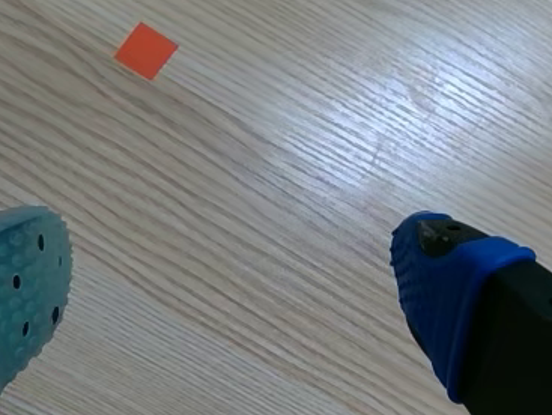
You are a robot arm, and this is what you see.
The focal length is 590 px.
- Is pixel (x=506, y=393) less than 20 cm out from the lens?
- yes
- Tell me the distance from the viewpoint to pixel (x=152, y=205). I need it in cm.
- 24.4 cm
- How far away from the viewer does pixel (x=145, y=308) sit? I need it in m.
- 0.236 m
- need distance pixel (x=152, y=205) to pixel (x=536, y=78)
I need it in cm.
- 18.9 cm
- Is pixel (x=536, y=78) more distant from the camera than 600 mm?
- no
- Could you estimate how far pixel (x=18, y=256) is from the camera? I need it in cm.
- 10.9 cm
